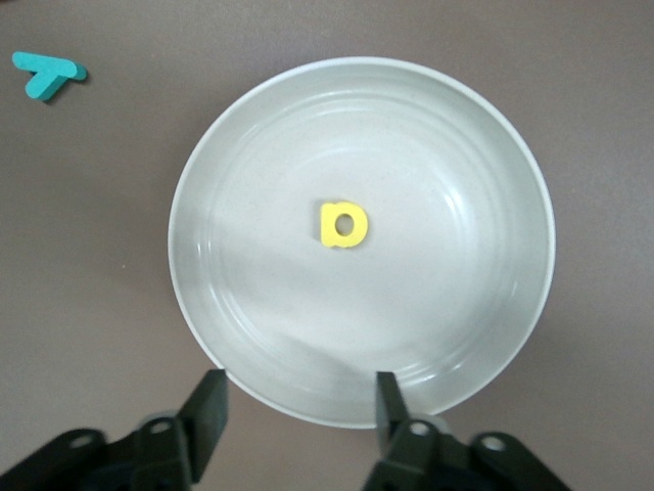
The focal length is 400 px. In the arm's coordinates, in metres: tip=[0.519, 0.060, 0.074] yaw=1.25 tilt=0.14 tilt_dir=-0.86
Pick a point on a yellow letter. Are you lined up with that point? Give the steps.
Yellow letter: pixel (330, 210)
Spot straight below the gripper: (319, 318)
Offset right in the image ~ 0.007 m
Offset up in the image ~ 0.065 m
Image right, in the arm's axes = (cos(yaw), sin(yaw)) = (cos(1.25), sin(1.25)) = (0.315, 0.949)
Image up, in the arm's axes = (-sin(yaw), cos(yaw)) = (-0.949, 0.315)
Move = offset right * image right + offset up * image up = 0.007 * (0.315, 0.949) + 0.065 * (-0.949, 0.315) = (-0.059, 0.027) m
Goal = tip + move = (0.519, 0.060) + (-0.059, 0.027) = (0.460, 0.087) m
Length of the move = sqrt((-0.059)**2 + 0.027**2) = 0.065 m
Lined up (within 0.02 m)? 0.065 >= 0.02, so no
